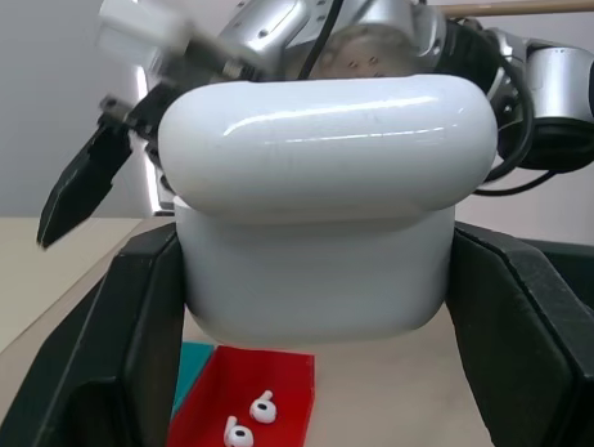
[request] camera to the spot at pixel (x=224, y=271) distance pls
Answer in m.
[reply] 0.089 m
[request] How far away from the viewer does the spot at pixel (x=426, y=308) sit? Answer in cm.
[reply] 9.4 cm
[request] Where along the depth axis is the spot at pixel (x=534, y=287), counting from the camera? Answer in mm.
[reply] 73 mm
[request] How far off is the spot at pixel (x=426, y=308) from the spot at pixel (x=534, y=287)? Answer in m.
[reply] 0.025 m
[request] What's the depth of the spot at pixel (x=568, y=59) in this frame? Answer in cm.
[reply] 34.0 cm
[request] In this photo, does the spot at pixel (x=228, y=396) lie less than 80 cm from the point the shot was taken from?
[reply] yes
